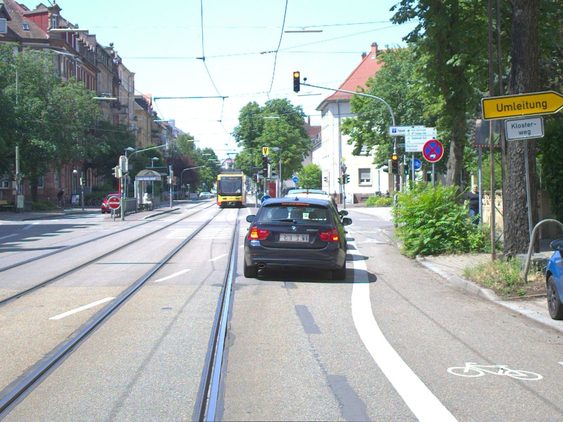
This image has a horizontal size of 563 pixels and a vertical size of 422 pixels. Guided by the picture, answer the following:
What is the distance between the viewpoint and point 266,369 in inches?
408

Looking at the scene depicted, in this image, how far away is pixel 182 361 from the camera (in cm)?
1077

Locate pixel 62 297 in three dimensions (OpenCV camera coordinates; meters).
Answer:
(-3.13, 1.22, 17.18)

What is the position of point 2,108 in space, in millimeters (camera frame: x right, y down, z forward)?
(-17856, -6526, 77105)

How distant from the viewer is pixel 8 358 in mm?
10923

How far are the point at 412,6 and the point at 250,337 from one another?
802 inches

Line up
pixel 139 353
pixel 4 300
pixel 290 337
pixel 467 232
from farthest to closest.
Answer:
pixel 467 232
pixel 4 300
pixel 290 337
pixel 139 353

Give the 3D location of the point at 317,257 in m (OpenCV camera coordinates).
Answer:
(0.59, 0.76, 19.95)

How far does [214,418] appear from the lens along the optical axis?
8.23 metres

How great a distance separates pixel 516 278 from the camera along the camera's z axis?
18755 mm

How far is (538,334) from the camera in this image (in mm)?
13684

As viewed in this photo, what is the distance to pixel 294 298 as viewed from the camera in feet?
56.3

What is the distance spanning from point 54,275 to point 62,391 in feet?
42.6

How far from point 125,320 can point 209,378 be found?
174 inches

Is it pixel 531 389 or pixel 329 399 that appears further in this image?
pixel 531 389

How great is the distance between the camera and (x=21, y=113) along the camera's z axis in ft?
254

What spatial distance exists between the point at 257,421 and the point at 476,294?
11918 millimetres

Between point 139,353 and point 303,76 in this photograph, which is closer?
point 139,353

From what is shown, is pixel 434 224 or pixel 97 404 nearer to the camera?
pixel 97 404

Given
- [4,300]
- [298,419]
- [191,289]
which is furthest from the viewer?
[191,289]

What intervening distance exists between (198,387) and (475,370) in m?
2.64

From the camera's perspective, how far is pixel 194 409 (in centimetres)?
845

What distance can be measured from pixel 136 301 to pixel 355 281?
519cm
